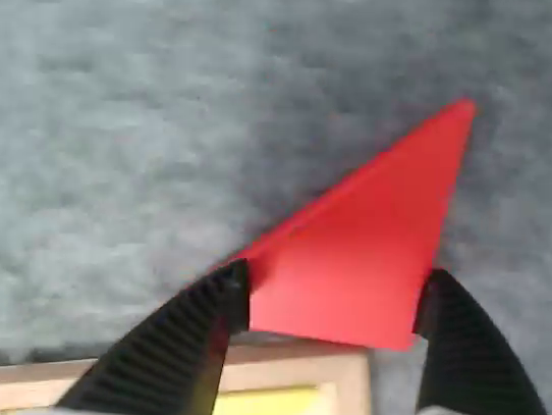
Question: Based on this photo, what's the distance between the wooden tray seen at (297, 364) and the red triangle seen at (369, 220) in millimetres? A rough figure will do. Leave out the unit.
Answer: 44

Question: How far is the surface at (189, 65) located from the surface at (75, 397) in millimetres? A rough figure will do. Leave out the unit.
Answer: 71

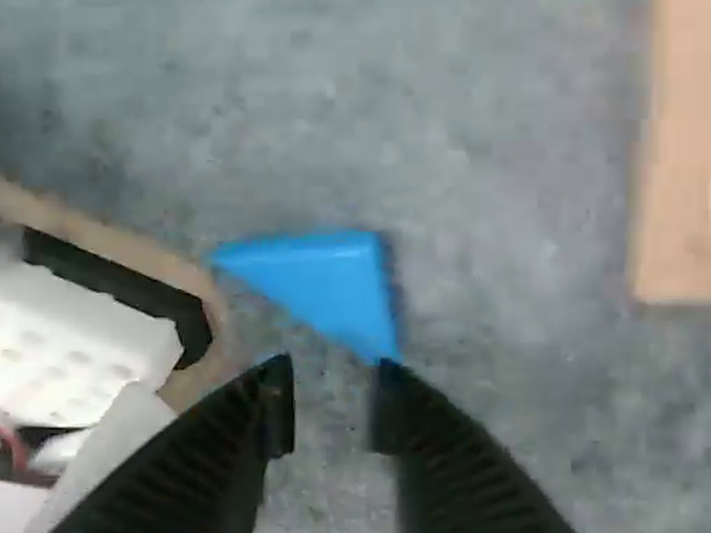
Question: Based on this photo, what's the distance between the light blue triangle seen at (314, 288) and the surface at (31, 212) in millimetres? A rough figure will do. Leave out the unit.
Answer: 66

Question: How far is the surface at (631, 352) located from the surface at (292, 62) in millimetres? A rough figure will do. Leave out the unit.
Answer: 92

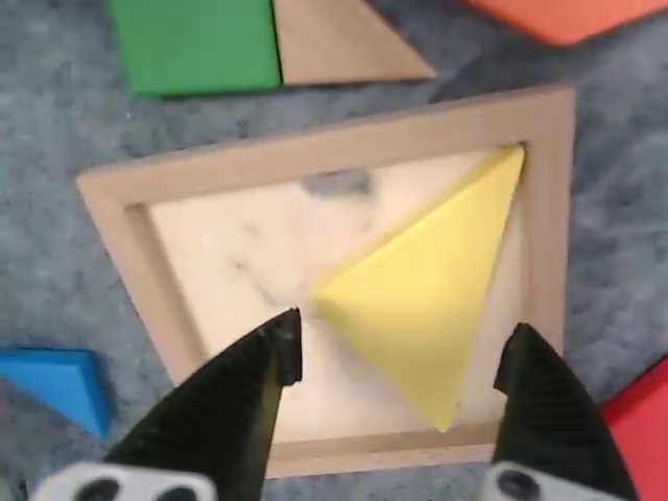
Question: Based on this photo, what's the distance between the tray seen at (314, 157) and the yellow triangle seen at (438, 303) in millimetres? A rough figure will do. Leave out the unit.
Answer: 57

Question: How far is the surface at (383, 36) located from the surface at (294, 429) in millimetres? A rough figure will do. Leave out the unit.
Answer: 135

